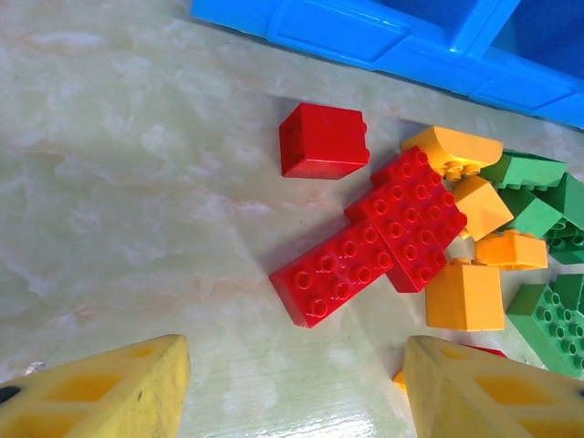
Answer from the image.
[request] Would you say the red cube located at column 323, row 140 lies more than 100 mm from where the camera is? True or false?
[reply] true
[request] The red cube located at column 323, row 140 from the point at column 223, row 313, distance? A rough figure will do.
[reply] 103 mm
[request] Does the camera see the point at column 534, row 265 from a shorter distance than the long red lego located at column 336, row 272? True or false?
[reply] false
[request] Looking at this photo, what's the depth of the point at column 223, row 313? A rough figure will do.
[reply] 182 mm
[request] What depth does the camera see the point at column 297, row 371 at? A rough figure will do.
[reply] 192 mm
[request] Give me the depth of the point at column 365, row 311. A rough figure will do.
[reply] 215 mm
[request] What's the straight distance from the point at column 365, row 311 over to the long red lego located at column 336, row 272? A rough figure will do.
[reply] 42 mm
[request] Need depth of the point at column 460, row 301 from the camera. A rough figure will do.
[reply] 210 mm
